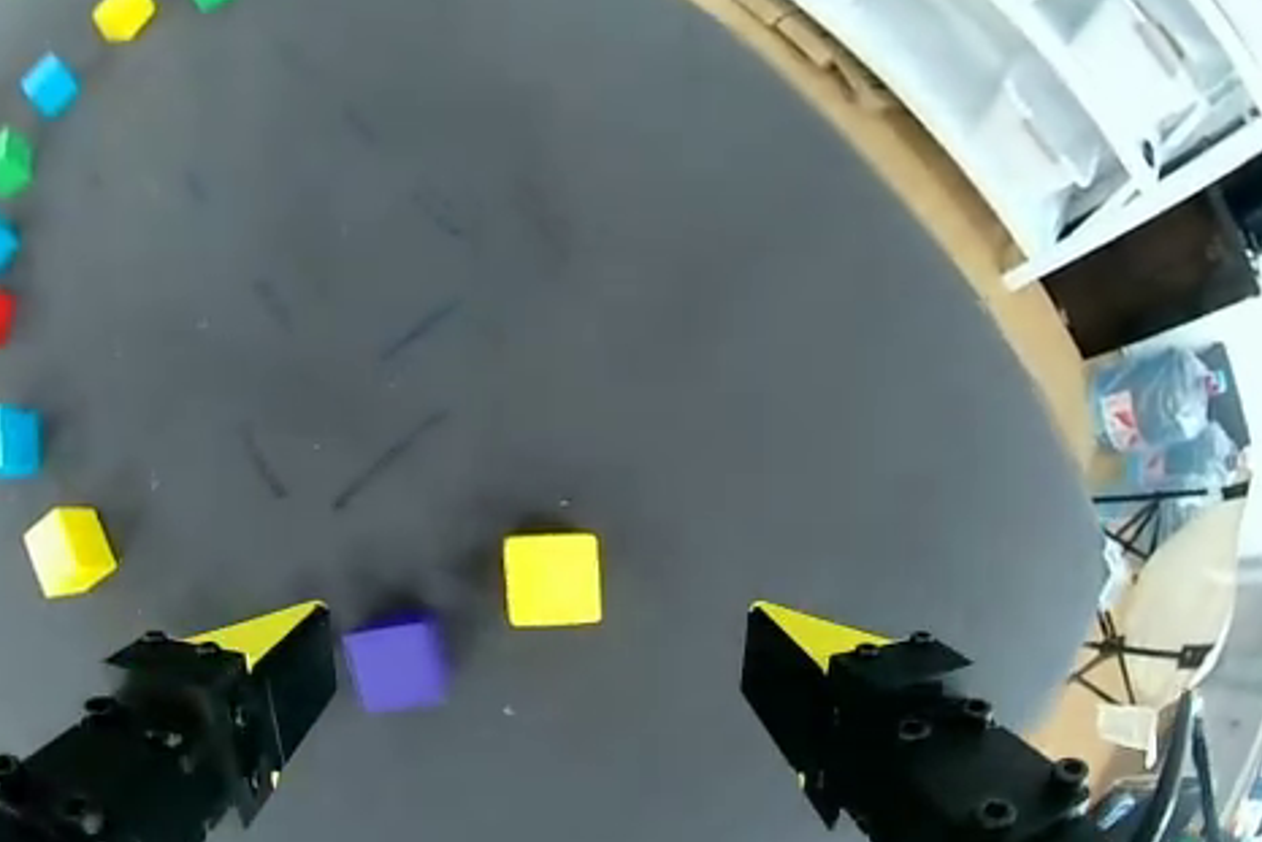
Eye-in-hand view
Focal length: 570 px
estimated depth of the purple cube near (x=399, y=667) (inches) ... 6.9
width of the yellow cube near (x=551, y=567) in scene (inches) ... 1.3
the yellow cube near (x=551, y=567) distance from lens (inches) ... 7.4
